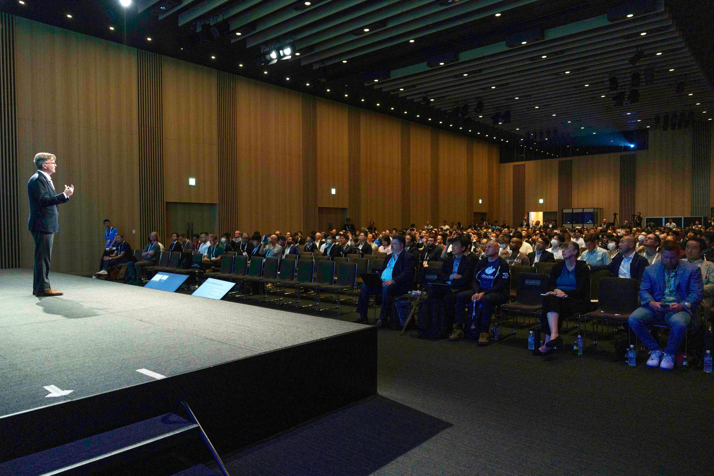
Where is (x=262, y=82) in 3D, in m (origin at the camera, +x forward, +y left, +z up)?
(14.95, 3.07, 5.06)

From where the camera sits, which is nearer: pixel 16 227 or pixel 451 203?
pixel 16 227

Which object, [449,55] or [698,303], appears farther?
[449,55]

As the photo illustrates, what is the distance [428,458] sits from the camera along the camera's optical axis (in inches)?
104

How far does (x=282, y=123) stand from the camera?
51.0ft

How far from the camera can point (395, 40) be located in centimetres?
1112

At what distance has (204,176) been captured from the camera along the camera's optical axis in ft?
44.8

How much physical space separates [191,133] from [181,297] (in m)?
9.83

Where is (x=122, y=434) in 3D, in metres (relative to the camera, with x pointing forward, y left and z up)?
(2.08, 1.06, -0.89)

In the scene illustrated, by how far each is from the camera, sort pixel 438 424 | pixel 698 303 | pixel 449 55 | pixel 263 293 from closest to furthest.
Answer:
pixel 438 424, pixel 698 303, pixel 263 293, pixel 449 55

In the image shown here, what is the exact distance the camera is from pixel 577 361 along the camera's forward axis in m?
4.63

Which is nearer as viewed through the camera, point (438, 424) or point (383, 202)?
point (438, 424)

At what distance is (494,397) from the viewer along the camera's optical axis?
3.63 m

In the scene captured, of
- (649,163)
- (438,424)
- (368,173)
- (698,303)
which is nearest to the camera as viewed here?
(438,424)

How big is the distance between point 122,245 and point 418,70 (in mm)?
8824

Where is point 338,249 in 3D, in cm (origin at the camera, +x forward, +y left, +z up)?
(980, 39, -24)

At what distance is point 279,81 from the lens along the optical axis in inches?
585

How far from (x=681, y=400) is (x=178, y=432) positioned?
143 inches

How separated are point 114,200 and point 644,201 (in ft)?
75.0

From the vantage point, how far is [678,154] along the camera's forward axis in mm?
21312

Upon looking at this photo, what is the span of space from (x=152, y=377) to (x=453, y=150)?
2221 cm

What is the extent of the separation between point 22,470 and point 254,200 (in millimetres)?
13340

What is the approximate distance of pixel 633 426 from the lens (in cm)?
307
